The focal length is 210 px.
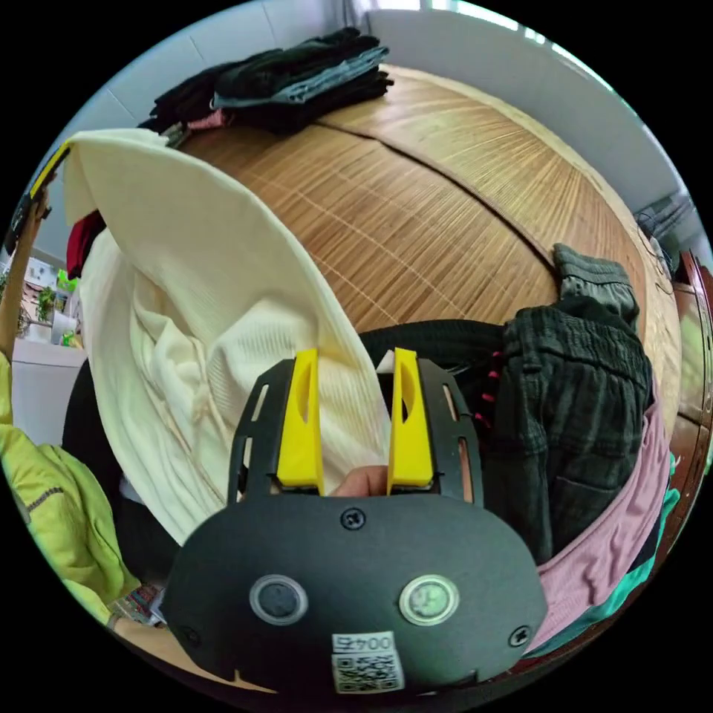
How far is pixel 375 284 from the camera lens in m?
0.246

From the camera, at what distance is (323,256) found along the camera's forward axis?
0.836 ft

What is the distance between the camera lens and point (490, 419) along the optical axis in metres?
0.182

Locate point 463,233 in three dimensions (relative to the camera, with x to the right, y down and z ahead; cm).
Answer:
(14.8, -18.7, 24.3)

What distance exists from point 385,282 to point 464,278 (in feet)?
0.343

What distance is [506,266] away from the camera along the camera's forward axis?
234 millimetres

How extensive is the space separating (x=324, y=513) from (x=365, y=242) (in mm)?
289

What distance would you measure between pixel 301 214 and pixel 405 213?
0.154m

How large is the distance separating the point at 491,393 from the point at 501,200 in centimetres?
33.9

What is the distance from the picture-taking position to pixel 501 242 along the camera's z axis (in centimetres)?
23.8

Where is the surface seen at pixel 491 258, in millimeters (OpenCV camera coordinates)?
(183, -148, 237)

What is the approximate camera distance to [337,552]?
0.038 metres

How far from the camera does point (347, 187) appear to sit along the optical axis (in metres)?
0.265

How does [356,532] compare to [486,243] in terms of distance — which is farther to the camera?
[486,243]

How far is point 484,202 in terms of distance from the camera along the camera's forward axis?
0.246m

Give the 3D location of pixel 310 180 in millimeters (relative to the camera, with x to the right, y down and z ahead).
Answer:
(-85, -319, 273)

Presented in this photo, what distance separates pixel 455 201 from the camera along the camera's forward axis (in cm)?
24.9

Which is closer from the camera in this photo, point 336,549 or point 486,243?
point 336,549

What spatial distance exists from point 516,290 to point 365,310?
0.213 metres

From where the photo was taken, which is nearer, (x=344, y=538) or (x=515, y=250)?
(x=344, y=538)
